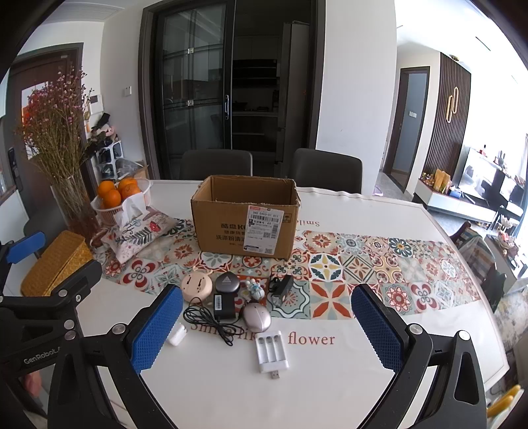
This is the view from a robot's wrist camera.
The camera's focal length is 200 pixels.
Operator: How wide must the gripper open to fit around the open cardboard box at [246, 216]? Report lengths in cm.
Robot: 23.8 cm
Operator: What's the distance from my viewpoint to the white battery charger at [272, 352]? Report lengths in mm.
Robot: 313 mm
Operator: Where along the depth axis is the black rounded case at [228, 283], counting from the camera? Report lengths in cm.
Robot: 40.7 cm
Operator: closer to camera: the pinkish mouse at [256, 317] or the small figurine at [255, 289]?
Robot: the pinkish mouse
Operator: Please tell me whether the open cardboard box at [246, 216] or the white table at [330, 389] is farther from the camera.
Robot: the open cardboard box
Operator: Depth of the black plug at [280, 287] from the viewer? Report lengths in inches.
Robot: 16.0 in
